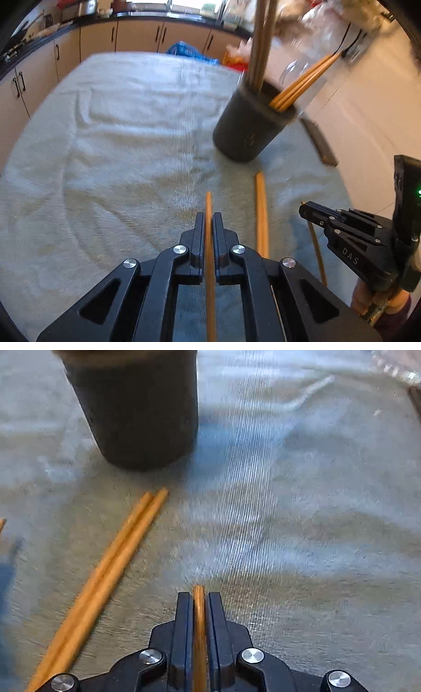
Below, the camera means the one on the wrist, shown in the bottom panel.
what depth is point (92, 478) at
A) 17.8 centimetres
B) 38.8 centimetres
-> A) 17.8 centimetres
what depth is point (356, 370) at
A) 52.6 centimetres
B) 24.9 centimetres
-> B) 24.9 centimetres
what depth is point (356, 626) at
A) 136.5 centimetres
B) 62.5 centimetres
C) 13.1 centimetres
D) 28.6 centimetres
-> C) 13.1 centimetres
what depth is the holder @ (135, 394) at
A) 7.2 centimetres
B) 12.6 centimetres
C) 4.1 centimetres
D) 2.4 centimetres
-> B) 12.6 centimetres
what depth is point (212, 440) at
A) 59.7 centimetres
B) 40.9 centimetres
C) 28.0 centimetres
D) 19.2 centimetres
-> D) 19.2 centimetres
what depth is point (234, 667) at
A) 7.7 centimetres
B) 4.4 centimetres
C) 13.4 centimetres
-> A) 7.7 centimetres
